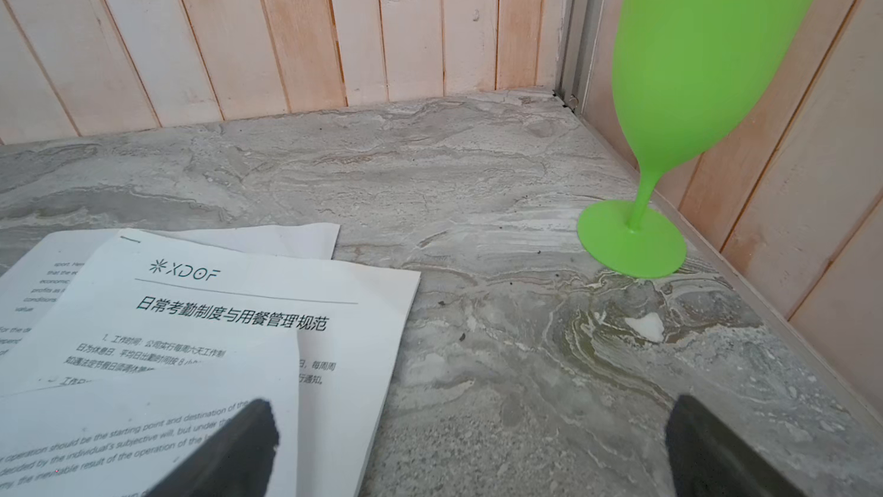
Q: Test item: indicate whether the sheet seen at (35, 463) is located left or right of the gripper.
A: Left
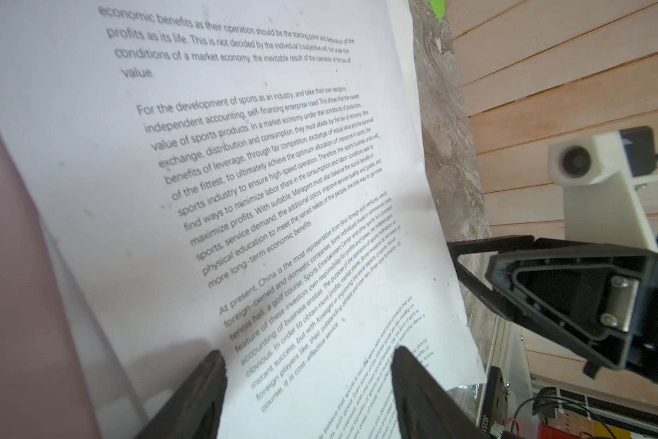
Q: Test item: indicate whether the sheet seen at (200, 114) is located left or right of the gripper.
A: Left
